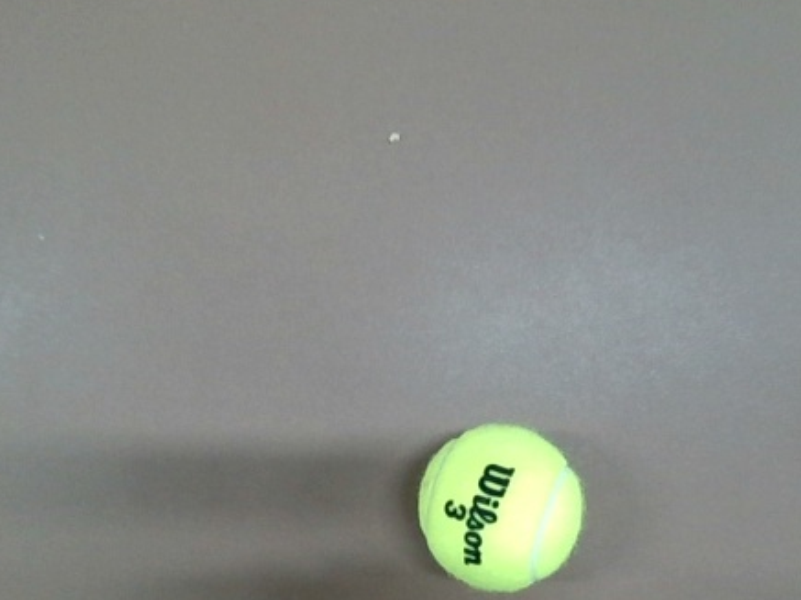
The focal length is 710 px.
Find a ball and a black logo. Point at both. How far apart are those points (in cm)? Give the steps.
Ball: at (499, 488), depth ≈ 27.2 cm
Black logo: at (475, 516), depth ≈ 27.1 cm
Difference in the image plane ≈ 1.4 cm
Depth difference = 27.2 - 27.1 = 0.1 cm
Total distance = √(difference in the image plane² + depth difference²) = √(1.4² + 0.1²) = 1.4 cm
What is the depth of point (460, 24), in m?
0.33
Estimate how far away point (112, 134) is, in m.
0.33
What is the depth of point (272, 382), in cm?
32.5
